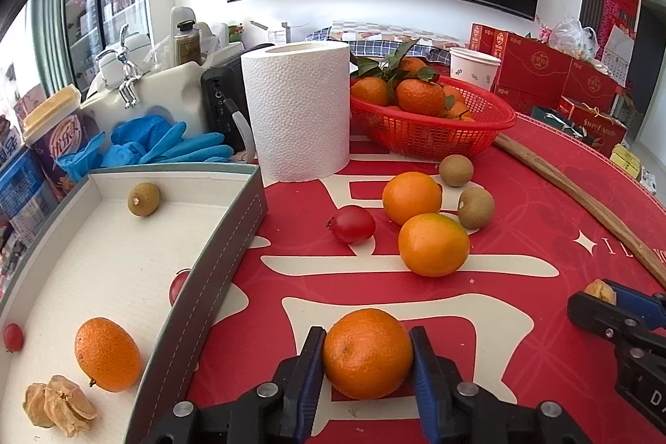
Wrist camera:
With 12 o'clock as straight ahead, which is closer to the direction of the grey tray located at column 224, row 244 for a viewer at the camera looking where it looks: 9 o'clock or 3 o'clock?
9 o'clock

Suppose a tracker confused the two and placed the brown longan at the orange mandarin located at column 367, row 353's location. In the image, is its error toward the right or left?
right

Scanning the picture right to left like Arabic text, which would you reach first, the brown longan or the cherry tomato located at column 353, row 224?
the cherry tomato

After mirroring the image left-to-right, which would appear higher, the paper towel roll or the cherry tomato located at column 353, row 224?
the paper towel roll

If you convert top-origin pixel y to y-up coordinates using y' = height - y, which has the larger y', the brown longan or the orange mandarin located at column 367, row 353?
the brown longan

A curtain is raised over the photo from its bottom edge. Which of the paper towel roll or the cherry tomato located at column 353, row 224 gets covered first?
the cherry tomato

